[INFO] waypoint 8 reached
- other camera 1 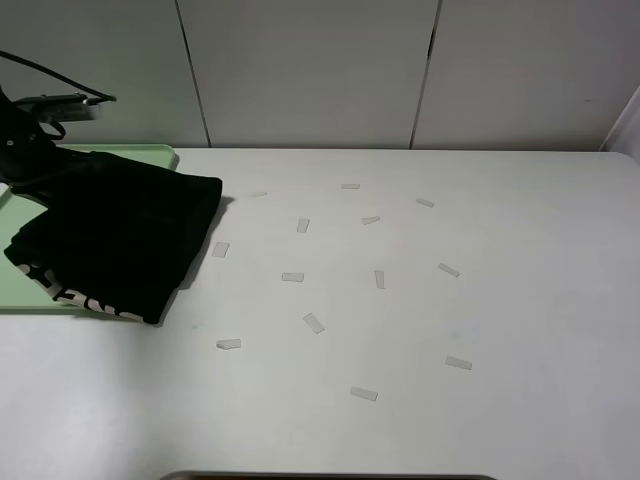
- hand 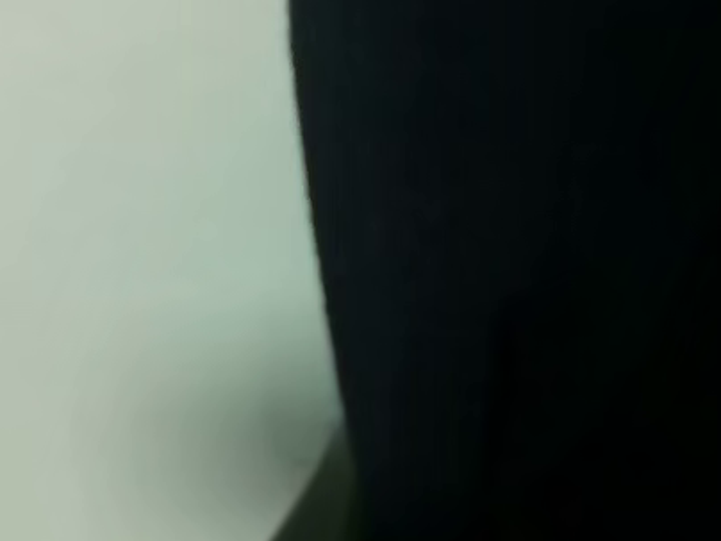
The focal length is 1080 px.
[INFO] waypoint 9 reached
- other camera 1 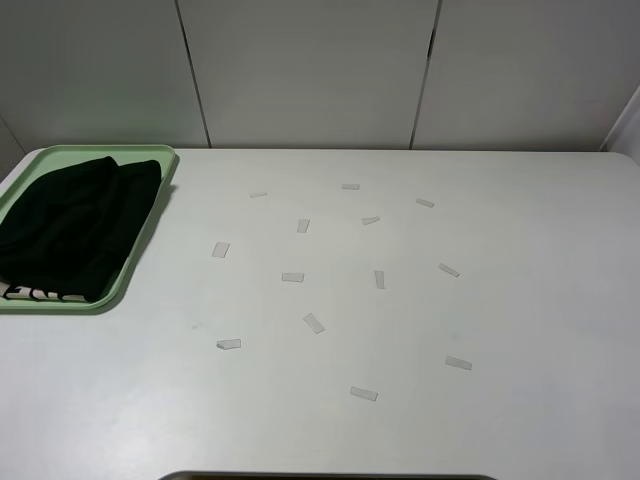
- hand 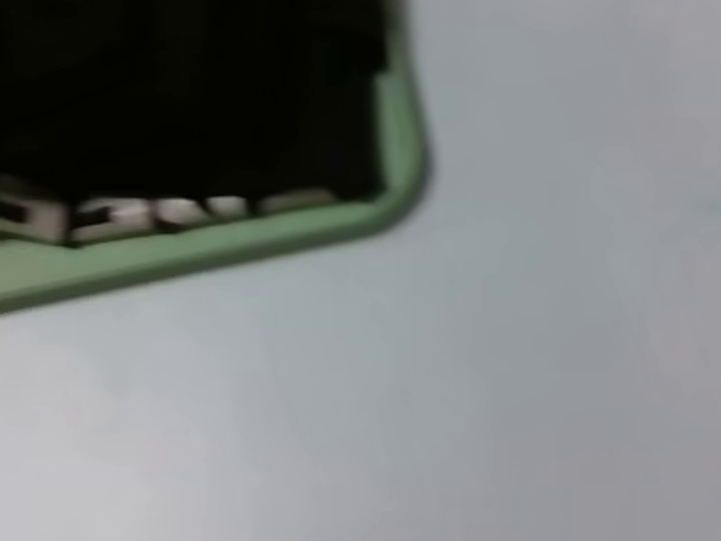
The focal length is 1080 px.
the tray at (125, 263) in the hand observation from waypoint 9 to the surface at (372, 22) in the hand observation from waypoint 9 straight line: 15 centimeters
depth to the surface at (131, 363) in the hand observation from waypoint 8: 20 centimeters
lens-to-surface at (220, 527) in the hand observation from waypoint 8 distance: 21 centimeters
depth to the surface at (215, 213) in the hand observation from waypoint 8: 19 centimeters
